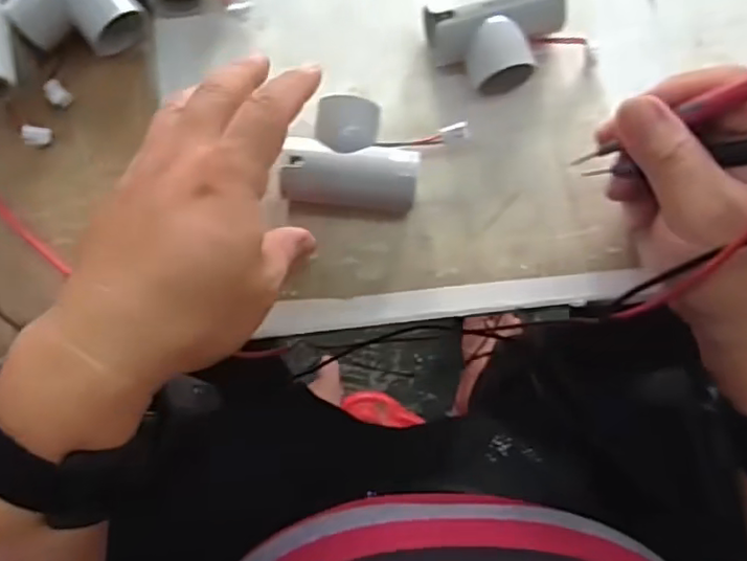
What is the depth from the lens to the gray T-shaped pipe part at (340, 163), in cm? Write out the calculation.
Opposite edges: (280, 158), (419, 158)
Real span across the line of sight ≈ 7.7 cm
Apparent span = 419 - 280 = 139 px
Focal length ≈ 640 px
Distance from the camera = focal length × real span / apparent span = 640 × 7.7 / 139 = 35.5 cm
